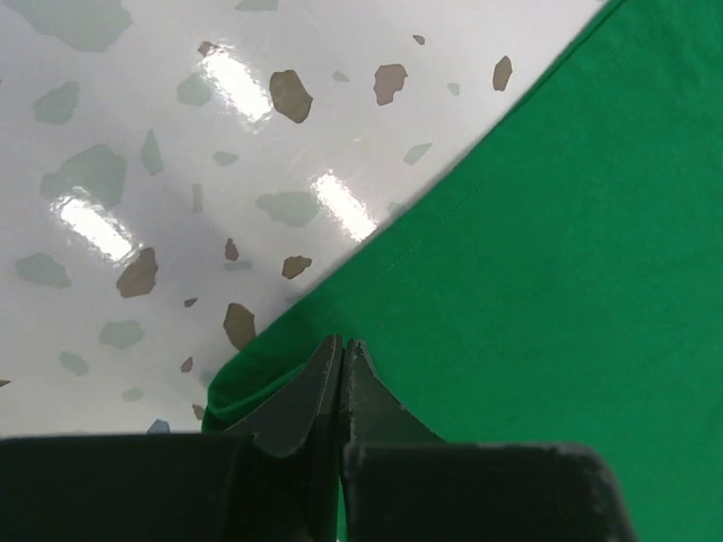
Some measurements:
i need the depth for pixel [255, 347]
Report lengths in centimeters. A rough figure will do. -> 18
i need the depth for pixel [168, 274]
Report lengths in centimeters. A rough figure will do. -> 17
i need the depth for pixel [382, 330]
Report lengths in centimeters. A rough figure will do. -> 19
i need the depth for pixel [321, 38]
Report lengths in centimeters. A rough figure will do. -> 16
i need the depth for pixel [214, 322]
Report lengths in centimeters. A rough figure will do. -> 17
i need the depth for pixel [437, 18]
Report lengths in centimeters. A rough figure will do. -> 17
